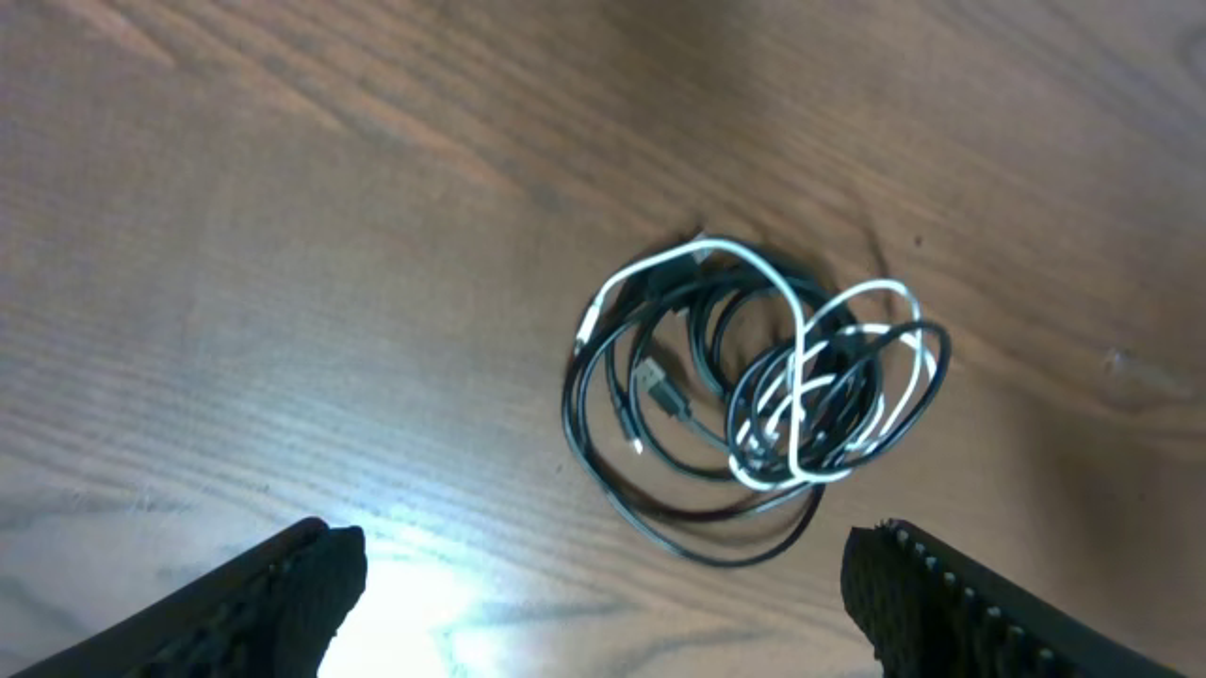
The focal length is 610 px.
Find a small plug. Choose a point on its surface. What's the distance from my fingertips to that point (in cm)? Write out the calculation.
Where the fingertips would meet: at (601, 556), depth: about 9.5 cm
Small plug: at (654, 383), depth: about 32.2 cm
Ahead = object depth - fingertip depth = 32.2 - 9.5 = 22.7 cm
Right of the fingertips: about 2.6 cm
Down from the fingertips: about -1.1 cm
Total distance = sqrt(ahead^2 + right^2 + down^2) = sqrt(22.7^2 + 2.6^2 + (-1.1)^2) = 22.9 cm
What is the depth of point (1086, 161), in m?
0.389
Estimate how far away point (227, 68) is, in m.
0.266
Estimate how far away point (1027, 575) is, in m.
0.394
